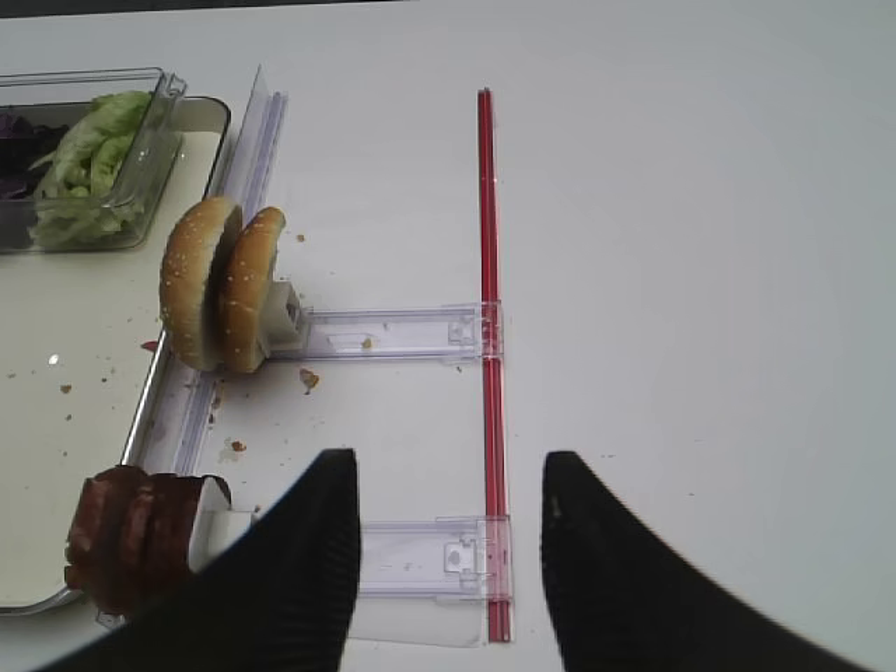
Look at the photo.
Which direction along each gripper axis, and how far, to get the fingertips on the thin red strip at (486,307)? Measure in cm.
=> right: 2.2 cm, down: 7.2 cm, forward: 26.1 cm
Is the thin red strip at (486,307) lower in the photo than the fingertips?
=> no
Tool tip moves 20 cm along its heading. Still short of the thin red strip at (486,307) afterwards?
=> yes
